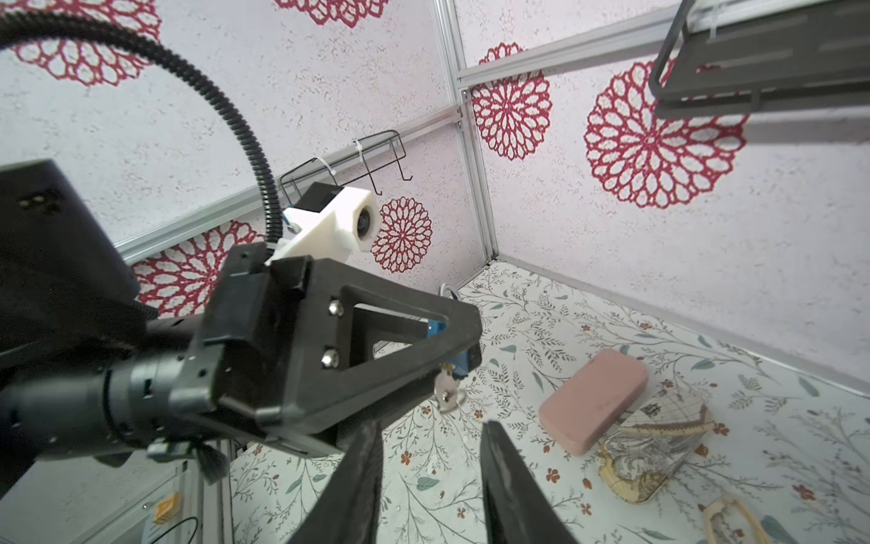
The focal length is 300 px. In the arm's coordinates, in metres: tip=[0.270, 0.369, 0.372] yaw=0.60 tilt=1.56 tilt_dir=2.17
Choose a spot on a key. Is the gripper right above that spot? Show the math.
Key: pixel (446, 391)
Spot straight below the gripper: below the picture
Offset right in the picture ≈ 0.001 m
Offset up in the picture ≈ 0.038 m
Picture right, in the arm's axes = (cos(yaw), sin(yaw)) = (cos(0.60), sin(0.60)) = (0.825, 0.565)
Picture up, in the arm's axes = (-sin(yaw), cos(yaw)) = (-0.565, 0.825)
Move = offset right * picture right + offset up * picture up = 0.001 * (0.825, 0.565) + 0.038 * (-0.565, 0.825) = (-0.021, 0.032) m
New position = tip + move = (0.270, 0.369) + (-0.021, 0.032) = (0.249, 0.401) m
Distance to move = sqrt((-0.021)^2 + 0.032^2) = 0.038 m
Lined up (within 0.02 m)? 0.038 >= 0.02, so no
